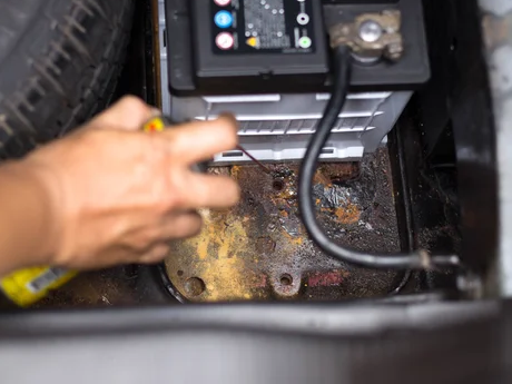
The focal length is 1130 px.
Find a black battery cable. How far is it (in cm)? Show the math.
Pixel: (309, 175)
Edges: (334, 50), (381, 268)
Span in the image = √((381 - 334)² + (268 - 50)²) = 223 px
Physical span ≈ 15.4 cm
Depth = focal length · physical span / span in the image = 1130 · 15.4 / 223 = 78.0 cm
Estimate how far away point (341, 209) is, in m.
0.95
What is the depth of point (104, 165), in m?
0.70
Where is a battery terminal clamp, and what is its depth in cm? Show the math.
Pixel: (371, 37)
Edges: (331, 38), (402, 36)
Span in the image = √((402 - 331)² + (38 - 36)²) = 71 px
Physical span ≈ 5.0 cm
Depth = focal length · physical span / span in the image = 1130 · 5.0 / 71 = 79.6 cm
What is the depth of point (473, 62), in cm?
78.4
